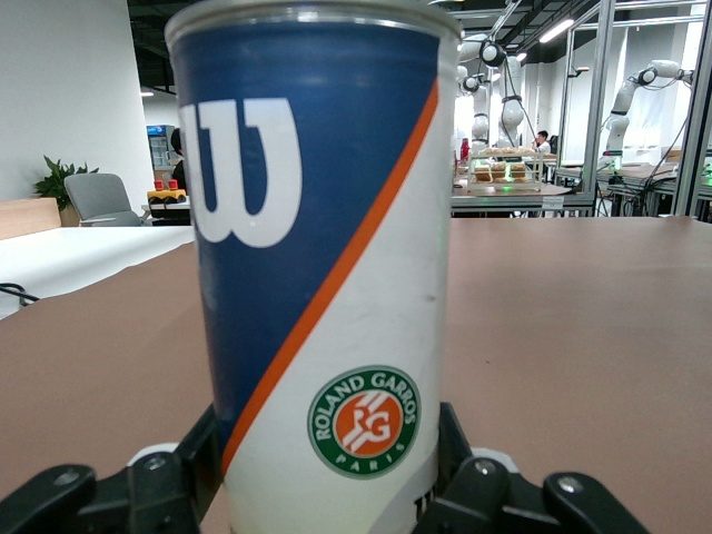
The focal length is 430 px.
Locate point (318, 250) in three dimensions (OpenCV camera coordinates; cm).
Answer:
(-0.9, -0.5, 9.3)

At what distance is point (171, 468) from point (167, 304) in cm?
47.7

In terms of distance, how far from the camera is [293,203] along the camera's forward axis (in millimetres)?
91

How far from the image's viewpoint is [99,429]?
0.967 feet

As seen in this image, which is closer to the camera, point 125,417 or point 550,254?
point 125,417

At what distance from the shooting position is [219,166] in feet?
0.307

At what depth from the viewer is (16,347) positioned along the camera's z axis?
0.431 m

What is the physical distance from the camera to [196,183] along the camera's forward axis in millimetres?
101

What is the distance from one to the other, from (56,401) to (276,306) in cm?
33.4

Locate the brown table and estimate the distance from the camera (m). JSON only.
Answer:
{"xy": [590, 334], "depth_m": 0.418}

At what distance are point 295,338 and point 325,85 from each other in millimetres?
54

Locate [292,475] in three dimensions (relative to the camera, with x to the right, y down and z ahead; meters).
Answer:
(-0.017, 0.051, 0.108)

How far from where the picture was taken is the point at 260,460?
0.110m

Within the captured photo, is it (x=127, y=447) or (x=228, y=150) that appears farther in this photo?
(x=127, y=447)

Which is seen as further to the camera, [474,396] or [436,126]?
[474,396]

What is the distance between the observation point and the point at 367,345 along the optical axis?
0.100 m

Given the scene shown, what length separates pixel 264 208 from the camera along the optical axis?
3.63 inches

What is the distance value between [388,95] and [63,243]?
46.53 inches

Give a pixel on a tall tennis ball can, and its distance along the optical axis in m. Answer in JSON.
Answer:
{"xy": [324, 256], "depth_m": 0.094}
